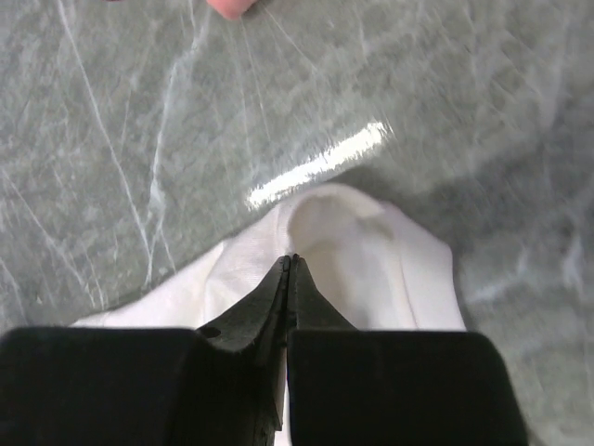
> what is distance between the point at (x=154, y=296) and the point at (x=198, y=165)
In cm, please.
10.6 cm.
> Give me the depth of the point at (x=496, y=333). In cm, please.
15.6 cm.
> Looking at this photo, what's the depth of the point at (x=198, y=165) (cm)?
20.6 cm.
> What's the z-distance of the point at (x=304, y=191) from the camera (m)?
0.174 m.
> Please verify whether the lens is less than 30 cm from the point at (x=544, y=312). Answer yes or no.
Yes.
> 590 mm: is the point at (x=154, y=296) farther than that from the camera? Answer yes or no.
No.
